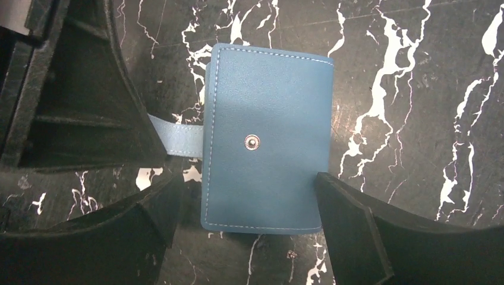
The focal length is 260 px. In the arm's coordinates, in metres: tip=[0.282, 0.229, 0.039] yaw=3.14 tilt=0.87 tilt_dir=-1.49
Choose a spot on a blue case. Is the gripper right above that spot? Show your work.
Blue case: at (268, 86)
Going straight down, the gripper lands at: (249, 178)
Offset right in the image ≈ 0.011 m
Offset up in the image ≈ 0.051 m
Image right, in the arm's axes = (cos(yaw), sin(yaw)) = (cos(3.14), sin(3.14)) = (-1.000, 0.002)
Image up, in the arm's axes = (-sin(yaw), cos(yaw)) = (-0.002, -1.000)
Move = offset right × image right + offset up × image up = 0.011 × (-1.000, 0.002) + 0.051 × (-0.002, -1.000) = (-0.011, -0.051) m
Target = tip + move = (0.282, 0.229) + (-0.011, -0.051) = (0.271, 0.178) m
Distance to move = √((-0.011)² + (-0.051)²) = 0.052 m
Lined up (within 0.02 m)? 0.052 ≥ 0.02, so no
